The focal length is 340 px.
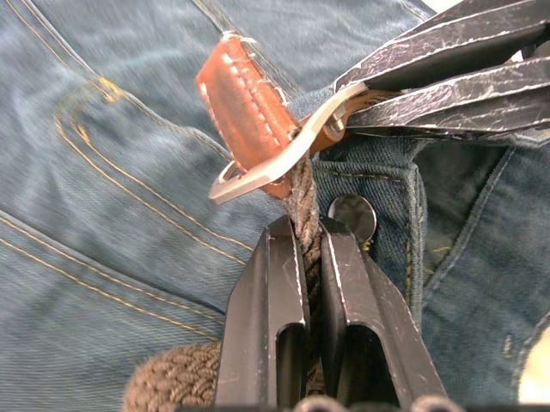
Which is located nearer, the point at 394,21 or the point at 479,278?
the point at 479,278

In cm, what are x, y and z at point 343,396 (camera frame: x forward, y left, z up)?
(6.6, -1.4, -3.8)

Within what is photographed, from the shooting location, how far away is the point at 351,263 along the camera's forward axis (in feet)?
0.23

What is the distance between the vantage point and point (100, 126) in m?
0.15

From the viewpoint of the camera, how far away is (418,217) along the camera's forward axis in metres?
0.10

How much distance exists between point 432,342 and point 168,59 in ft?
0.59

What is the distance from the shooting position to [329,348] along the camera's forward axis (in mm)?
67

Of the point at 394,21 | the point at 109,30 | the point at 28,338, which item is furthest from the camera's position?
the point at 394,21

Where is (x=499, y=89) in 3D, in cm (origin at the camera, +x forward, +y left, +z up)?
(7.8, -5.2, 2.6)

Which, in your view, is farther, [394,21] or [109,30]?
[394,21]

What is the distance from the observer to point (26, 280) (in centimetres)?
11.1

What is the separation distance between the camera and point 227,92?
0.09 m

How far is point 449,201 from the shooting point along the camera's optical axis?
0.474 feet

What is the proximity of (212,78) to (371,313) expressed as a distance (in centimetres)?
7.4

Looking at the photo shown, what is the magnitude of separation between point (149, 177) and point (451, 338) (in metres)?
0.12

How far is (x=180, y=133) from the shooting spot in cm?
14.8

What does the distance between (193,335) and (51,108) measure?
0.12m

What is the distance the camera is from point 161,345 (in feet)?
0.34

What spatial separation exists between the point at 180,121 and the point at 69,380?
0.11 metres

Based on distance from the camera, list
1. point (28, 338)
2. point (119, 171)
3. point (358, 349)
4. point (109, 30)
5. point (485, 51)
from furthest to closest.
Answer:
point (109, 30)
point (119, 171)
point (28, 338)
point (485, 51)
point (358, 349)

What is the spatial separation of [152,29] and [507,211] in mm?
207

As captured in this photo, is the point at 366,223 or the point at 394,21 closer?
the point at 366,223

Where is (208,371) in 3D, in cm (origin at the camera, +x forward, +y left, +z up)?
(7.7, 1.5, -3.9)
